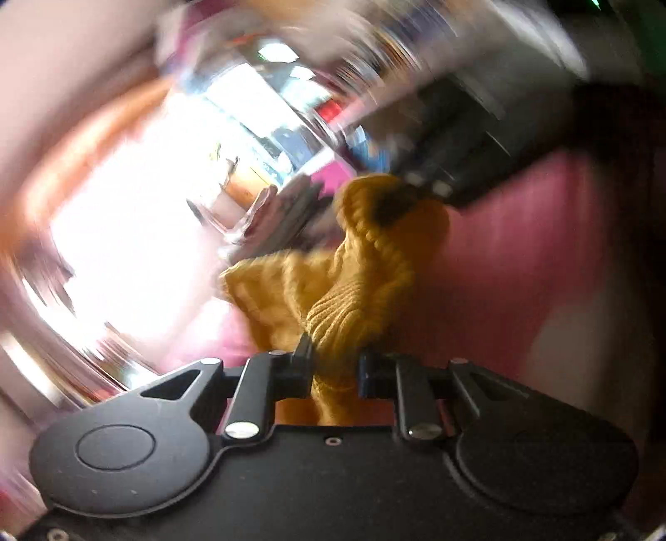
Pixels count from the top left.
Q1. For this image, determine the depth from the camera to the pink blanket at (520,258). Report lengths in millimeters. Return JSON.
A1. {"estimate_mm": 280}

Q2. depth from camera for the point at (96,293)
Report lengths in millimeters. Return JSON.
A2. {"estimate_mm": 2646}

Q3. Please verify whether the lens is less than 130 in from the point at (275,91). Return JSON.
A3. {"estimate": true}

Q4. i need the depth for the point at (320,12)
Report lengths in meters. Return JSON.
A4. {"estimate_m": 1.251}

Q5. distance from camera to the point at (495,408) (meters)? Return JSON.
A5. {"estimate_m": 0.063}

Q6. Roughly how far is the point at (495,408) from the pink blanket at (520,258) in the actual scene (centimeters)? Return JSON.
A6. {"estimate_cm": 26.8}

